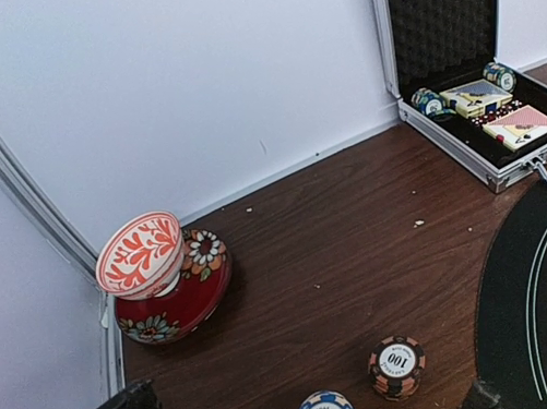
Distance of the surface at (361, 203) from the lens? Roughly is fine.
roughly 418 millimetres
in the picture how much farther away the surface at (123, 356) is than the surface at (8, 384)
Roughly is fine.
roughly 113 millimetres
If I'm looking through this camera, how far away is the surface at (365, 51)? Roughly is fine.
roughly 459 millimetres
